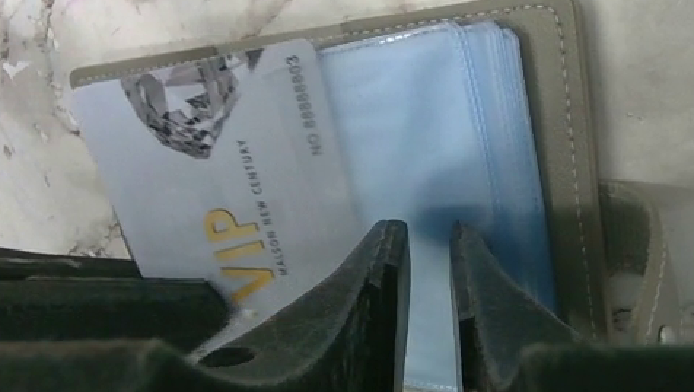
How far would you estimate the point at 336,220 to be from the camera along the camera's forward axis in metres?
0.16

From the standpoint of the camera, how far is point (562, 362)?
0.03m

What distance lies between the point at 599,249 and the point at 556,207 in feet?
0.04

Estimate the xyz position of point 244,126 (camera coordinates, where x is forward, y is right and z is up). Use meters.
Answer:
(0.152, -0.023, 0.016)

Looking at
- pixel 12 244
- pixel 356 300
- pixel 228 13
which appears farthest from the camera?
pixel 12 244

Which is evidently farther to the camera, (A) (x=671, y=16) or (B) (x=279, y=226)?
(B) (x=279, y=226)

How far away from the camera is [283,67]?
0.15 metres

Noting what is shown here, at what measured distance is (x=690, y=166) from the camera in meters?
0.12

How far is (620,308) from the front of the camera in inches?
5.35

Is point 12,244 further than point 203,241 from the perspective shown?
Yes

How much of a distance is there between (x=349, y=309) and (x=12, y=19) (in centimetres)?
21.0

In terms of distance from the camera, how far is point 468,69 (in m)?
0.13

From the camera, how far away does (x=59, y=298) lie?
0.15m

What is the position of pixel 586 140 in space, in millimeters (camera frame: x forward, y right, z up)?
(125, 50, 11)

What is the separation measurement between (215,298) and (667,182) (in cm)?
11.2

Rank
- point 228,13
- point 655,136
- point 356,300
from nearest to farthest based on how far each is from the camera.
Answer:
point 356,300 < point 655,136 < point 228,13

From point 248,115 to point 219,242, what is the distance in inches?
1.35

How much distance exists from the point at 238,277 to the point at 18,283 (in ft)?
0.15

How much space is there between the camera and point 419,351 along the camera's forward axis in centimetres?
17.2

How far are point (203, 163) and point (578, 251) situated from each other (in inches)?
3.47

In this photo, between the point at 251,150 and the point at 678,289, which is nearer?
the point at 678,289

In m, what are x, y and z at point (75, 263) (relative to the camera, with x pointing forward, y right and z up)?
(0.165, -0.064, -0.016)

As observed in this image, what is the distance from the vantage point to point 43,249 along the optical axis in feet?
0.96
